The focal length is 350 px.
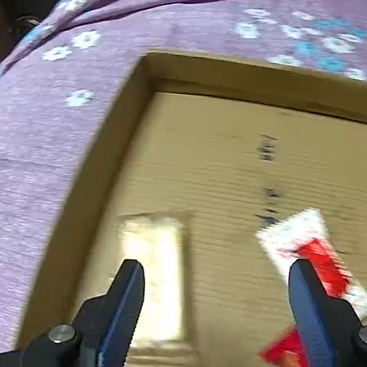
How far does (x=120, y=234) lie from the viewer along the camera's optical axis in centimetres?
20.7

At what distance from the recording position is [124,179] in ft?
0.751

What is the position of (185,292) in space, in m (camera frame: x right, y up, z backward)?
(0.001, -0.059, -0.182)

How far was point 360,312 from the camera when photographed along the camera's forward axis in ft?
0.514

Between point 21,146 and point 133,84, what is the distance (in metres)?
0.098

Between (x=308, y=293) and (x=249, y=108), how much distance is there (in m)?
0.186

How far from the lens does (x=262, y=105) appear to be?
0.841 feet

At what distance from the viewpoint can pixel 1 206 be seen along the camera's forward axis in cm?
22.0

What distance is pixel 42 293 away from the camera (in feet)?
0.539

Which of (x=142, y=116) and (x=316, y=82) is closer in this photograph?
(x=316, y=82)

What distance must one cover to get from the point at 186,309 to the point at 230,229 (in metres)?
0.055

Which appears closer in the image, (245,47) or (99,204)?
(99,204)

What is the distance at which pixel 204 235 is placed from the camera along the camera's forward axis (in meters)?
0.203

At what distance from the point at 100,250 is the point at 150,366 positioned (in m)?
0.074

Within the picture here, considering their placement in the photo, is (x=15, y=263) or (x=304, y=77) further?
(x=304, y=77)

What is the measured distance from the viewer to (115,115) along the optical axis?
22.6 centimetres

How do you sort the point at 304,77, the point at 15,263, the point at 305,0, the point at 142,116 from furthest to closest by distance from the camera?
the point at 305,0 > the point at 142,116 > the point at 304,77 > the point at 15,263

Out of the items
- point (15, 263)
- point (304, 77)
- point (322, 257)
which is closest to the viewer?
point (322, 257)

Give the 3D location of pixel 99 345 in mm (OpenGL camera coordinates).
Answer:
(-21, -39, -75)

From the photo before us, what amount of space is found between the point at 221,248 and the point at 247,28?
0.728 ft

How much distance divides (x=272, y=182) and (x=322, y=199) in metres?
0.035

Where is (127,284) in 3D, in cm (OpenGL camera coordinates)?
(-1.7, -3.0, -10.1)

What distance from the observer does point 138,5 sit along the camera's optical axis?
1.092 feet
